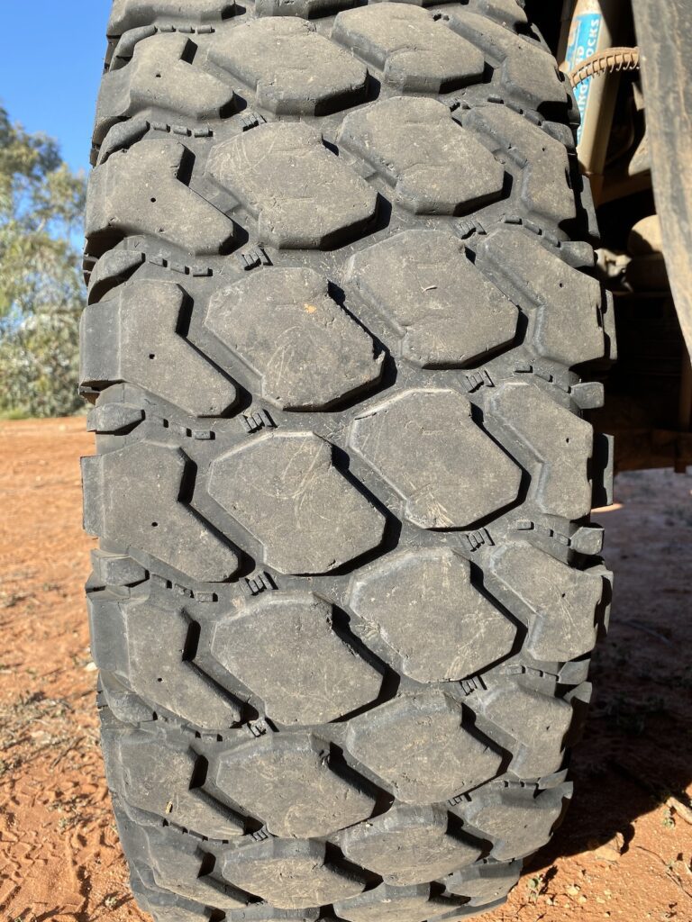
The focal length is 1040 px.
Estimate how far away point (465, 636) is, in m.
0.56
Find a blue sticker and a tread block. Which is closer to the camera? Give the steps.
Blue sticker: pixel (581, 52), depth ≈ 72.8 cm
Tread block: pixel (294, 338), depth ≈ 54.1 cm
Compare the depths: 54.1 < 72.8
Answer: tread block
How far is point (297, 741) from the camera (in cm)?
56.5
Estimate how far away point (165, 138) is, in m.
0.57
